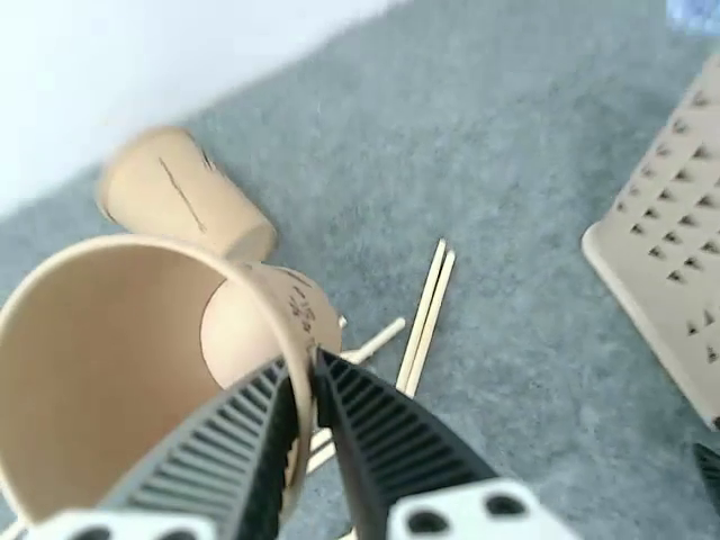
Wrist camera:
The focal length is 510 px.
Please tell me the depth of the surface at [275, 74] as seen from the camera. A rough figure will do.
approx. 41cm

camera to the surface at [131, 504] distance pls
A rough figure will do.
approx. 8cm

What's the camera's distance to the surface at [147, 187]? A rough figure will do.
approx. 29cm

